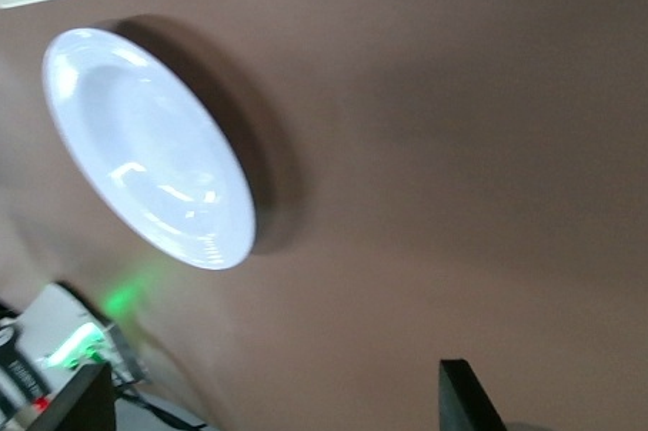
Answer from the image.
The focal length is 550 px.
How big a vertical shift, in the gripper frame, aims the gripper at the plate at 137,133 in millimetres?
=> Moving 53 mm up aligns it.
Tell me the along-axis distance from the gripper's tips to the plate at 137,133. Report lengths in millimetres.
=> Around 312 mm forward.
What side-to-side motion aligns the claw with the plate at 137,133 in millimetres?
=> Estimate: 135 mm to the left.
